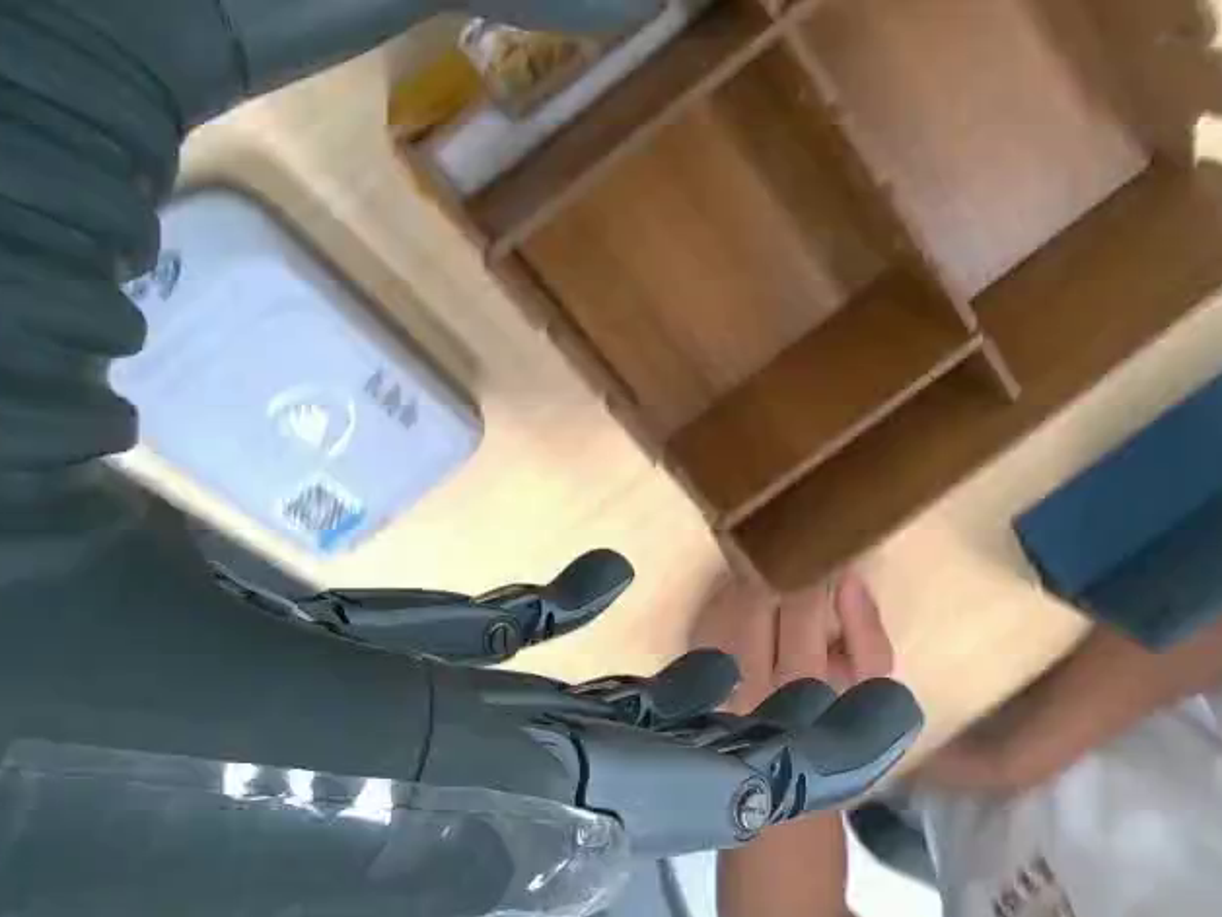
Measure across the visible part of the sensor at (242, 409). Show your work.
Real size ≈ 8.3 cm
Endpoints: (181, 473), (353, 294)
Size in pixels = √((353 − 181)² + (473 − 294)²) = 248 px
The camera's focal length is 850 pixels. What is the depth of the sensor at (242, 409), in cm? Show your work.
Distance = focal length × real size ÷ size in pixels = 850 × 8.3 ÷ 248 = 28.4 cm
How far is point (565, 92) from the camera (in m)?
0.260
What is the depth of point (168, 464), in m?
0.278
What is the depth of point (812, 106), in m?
0.266
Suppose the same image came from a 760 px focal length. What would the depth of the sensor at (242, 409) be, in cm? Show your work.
Distance = focal length × real size ÷ size in pixels = 760 × 8.3 ÷ 248 = 25.4 cm
